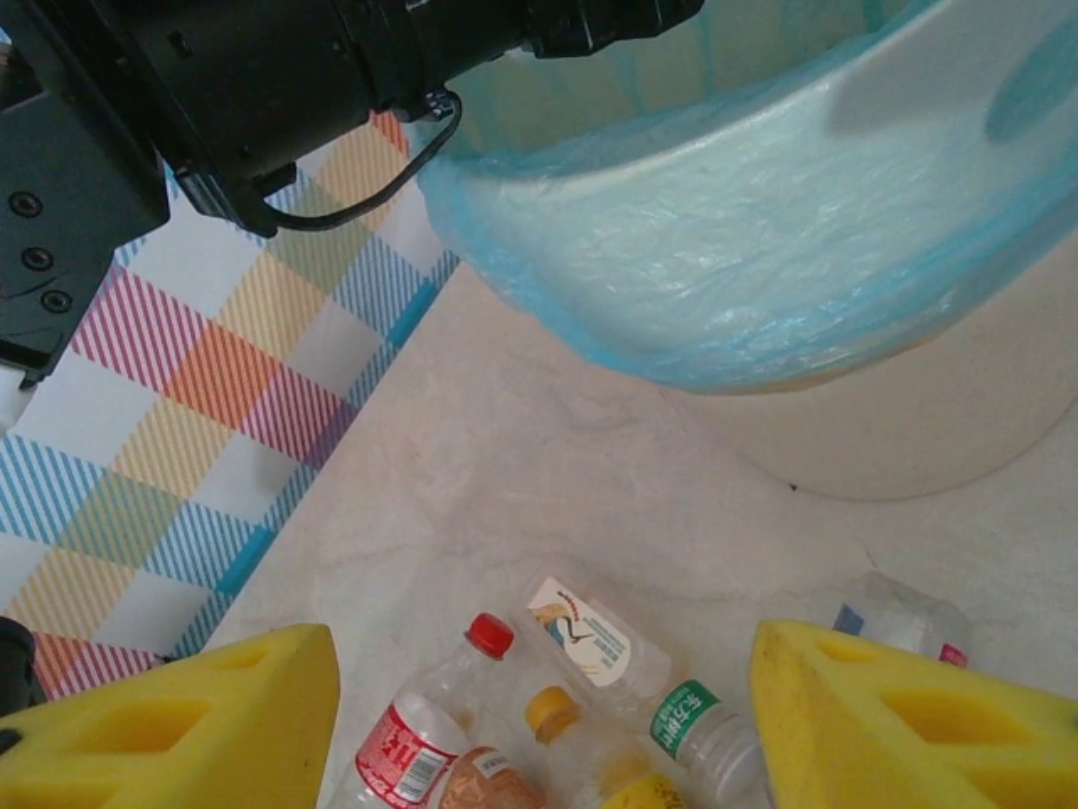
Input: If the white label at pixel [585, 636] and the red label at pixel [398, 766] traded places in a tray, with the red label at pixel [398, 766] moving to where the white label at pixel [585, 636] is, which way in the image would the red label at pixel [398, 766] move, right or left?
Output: right
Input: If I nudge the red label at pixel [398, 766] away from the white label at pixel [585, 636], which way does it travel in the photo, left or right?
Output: left
